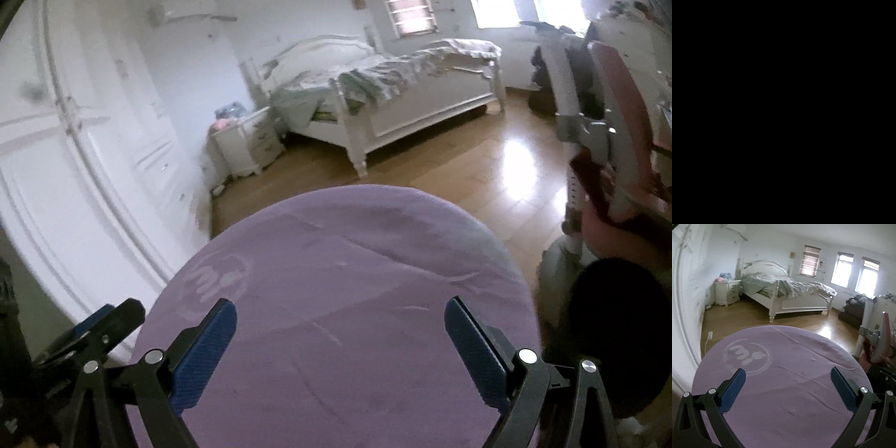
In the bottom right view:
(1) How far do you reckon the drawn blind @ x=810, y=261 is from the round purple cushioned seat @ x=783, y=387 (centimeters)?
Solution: Close to 461.6 cm.
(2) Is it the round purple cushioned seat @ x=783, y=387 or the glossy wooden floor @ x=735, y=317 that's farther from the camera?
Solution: The glossy wooden floor.
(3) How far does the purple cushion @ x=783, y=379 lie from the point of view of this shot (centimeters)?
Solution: I'd estimate 26.5 cm.
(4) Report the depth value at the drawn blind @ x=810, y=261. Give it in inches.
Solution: It's 134.8 in away.
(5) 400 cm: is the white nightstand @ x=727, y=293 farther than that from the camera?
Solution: Nope.
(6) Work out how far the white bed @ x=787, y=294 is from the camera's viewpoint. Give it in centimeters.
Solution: The white bed @ x=787, y=294 sits about 163.3 cm away.
